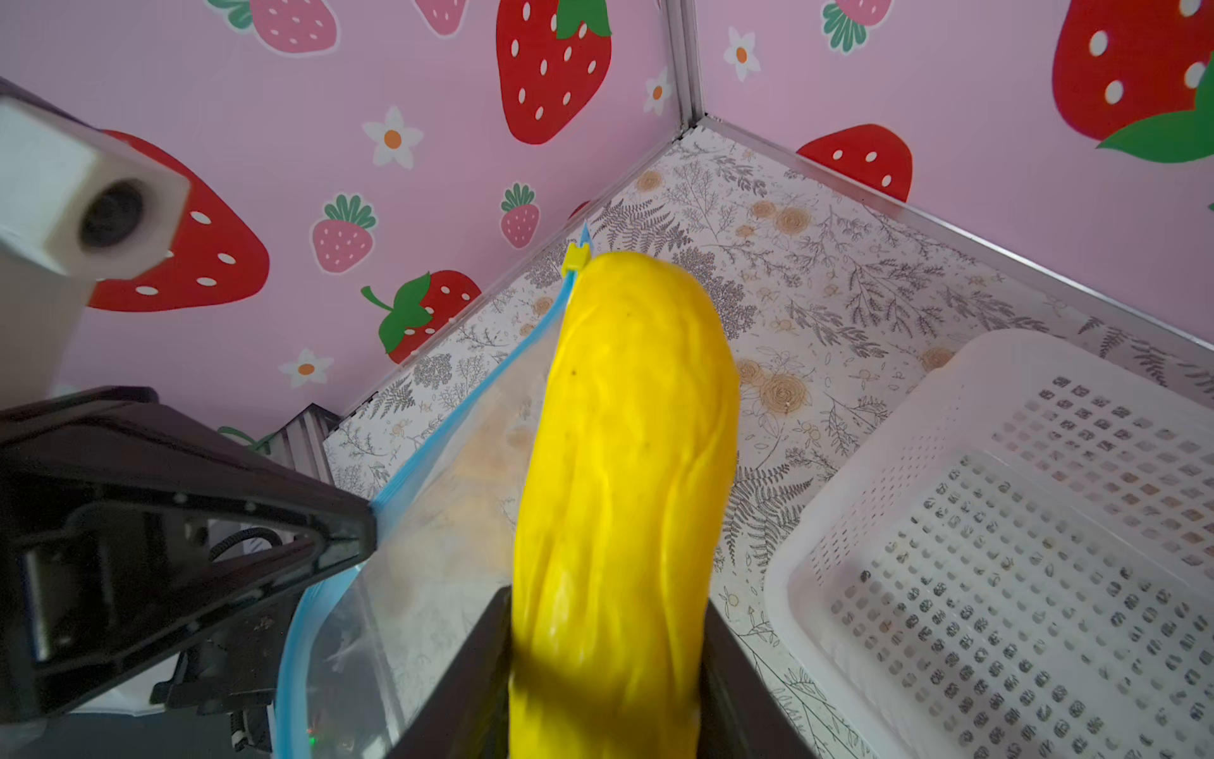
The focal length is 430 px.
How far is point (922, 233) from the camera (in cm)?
46.9
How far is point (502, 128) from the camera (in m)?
0.556
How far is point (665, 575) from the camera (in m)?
0.073
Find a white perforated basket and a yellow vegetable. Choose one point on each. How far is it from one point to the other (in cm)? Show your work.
White perforated basket: at (988, 591), depth ≈ 31.8 cm
Yellow vegetable: at (626, 494), depth ≈ 7.5 cm
Gap in the image plane ≈ 31.7 cm
Depth gap = 31.8 - 7.5 = 24.3 cm
Total distance = √(gap in the image plane² + depth gap²) = √(31.7² + 24.3²) = 39.9 cm
